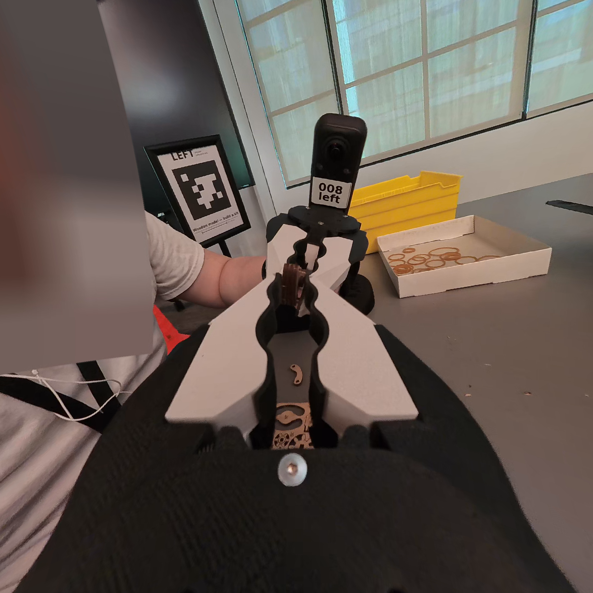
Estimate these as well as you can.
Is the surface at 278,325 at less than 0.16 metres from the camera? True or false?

False.

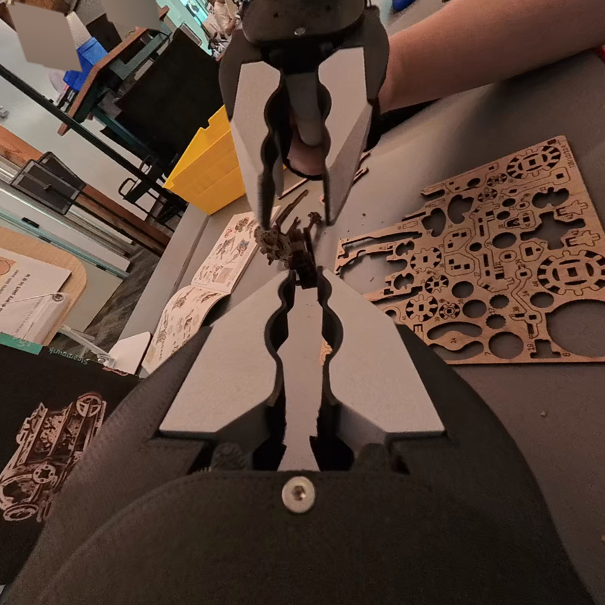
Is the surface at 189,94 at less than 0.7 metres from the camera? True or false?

False.

